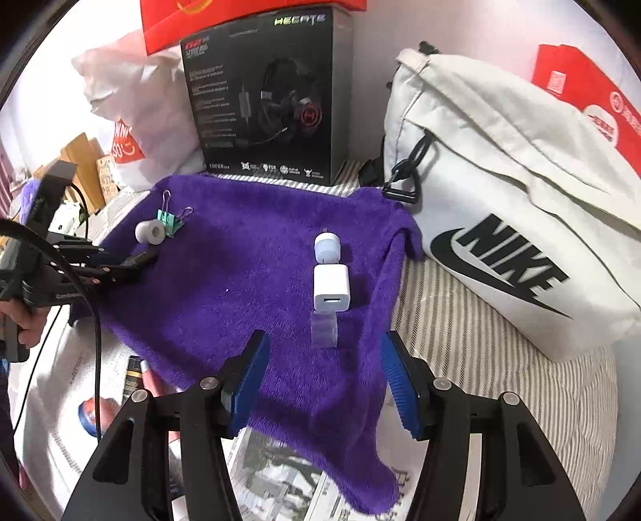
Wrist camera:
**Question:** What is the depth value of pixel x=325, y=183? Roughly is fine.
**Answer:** Somewhere near 31 cm.

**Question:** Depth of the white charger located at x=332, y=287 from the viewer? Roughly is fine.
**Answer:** 18 cm from the camera.

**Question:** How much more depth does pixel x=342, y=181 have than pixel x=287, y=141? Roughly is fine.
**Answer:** Approximately 5 cm.

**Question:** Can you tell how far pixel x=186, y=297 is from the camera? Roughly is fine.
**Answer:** 20 cm or so.

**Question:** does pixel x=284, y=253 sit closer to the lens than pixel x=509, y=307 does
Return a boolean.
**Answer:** False

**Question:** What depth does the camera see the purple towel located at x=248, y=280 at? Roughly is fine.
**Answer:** About 22 cm from the camera.

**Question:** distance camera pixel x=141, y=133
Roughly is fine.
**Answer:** I'd estimate 23 cm.

